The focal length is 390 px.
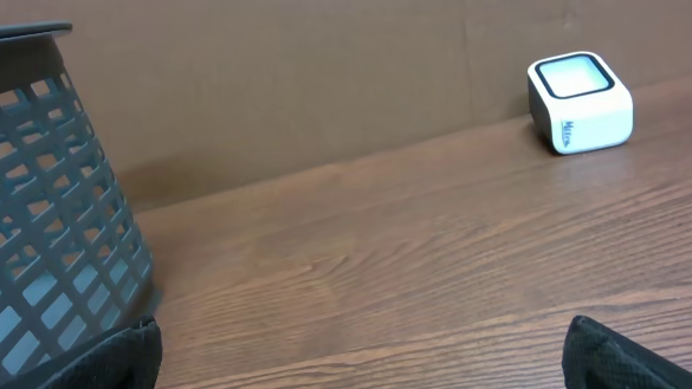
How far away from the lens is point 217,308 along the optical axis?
1.280 ft

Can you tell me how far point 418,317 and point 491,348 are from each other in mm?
62

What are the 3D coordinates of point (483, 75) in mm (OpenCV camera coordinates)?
(207, -181, 575)

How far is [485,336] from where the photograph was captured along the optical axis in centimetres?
27.6

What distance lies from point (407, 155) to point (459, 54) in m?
0.17

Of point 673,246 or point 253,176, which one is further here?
point 253,176

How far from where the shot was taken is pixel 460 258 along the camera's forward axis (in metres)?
0.36

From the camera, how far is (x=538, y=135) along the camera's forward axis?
52.7 centimetres

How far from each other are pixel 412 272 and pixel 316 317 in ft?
0.32

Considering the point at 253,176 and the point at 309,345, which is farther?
the point at 253,176

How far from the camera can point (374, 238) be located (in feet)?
1.39

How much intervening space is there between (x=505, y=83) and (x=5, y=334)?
624mm

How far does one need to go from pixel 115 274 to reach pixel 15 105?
6.33 inches

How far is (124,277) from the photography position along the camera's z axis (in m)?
0.38

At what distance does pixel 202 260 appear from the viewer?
479 millimetres

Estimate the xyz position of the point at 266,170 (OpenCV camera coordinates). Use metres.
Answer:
(-0.133, -0.040, 0.652)

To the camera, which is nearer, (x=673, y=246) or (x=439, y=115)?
(x=673, y=246)

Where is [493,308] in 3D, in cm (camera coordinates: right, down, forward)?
(11.6, 8.9, 29.6)

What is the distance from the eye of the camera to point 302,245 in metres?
0.45

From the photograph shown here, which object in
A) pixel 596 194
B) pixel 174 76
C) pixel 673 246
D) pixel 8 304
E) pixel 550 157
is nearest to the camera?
pixel 8 304

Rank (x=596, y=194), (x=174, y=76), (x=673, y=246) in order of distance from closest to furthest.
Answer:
(x=673, y=246) → (x=596, y=194) → (x=174, y=76)

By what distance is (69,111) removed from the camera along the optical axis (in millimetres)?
341

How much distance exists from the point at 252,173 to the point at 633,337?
55.4 cm
